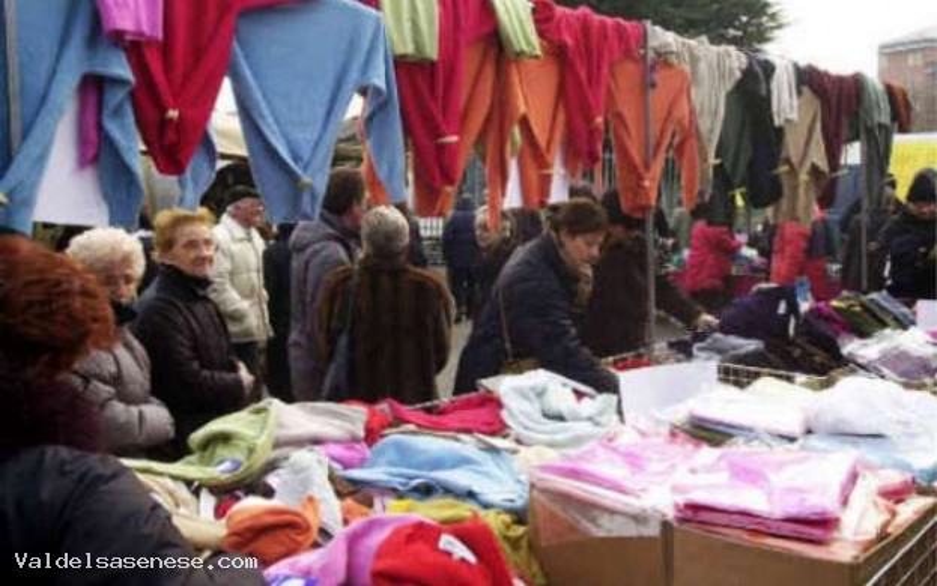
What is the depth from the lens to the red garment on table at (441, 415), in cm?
286.3
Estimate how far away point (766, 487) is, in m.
1.808
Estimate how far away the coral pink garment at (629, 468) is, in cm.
201.6
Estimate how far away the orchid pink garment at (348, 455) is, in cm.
242.2
